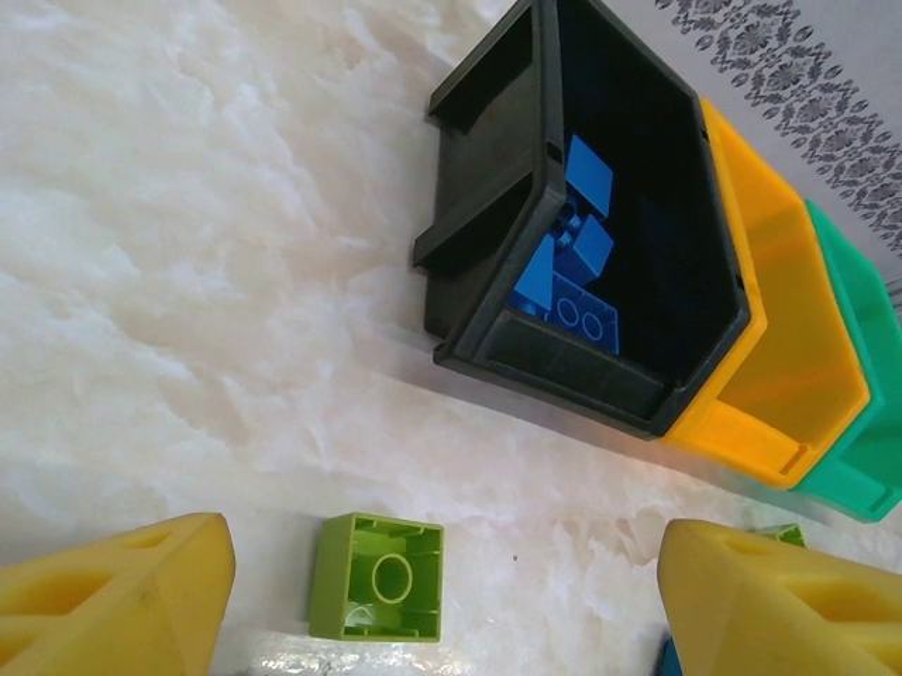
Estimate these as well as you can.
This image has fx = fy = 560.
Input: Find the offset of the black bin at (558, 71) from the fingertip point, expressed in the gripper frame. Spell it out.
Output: Right four centimetres; up seven centimetres; forward fifteen centimetres.
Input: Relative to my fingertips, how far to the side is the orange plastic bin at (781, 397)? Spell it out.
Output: Right nineteen centimetres.
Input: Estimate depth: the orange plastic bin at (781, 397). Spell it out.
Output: Thirty-one centimetres.
